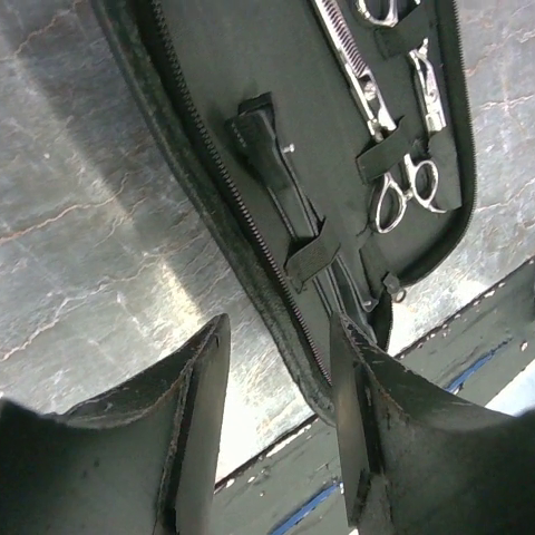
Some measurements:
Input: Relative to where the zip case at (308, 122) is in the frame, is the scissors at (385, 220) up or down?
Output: down
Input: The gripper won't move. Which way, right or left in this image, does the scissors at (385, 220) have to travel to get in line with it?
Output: left
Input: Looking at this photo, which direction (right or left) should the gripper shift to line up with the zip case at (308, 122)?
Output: right
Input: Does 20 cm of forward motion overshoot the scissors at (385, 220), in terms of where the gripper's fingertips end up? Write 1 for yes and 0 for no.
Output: 1
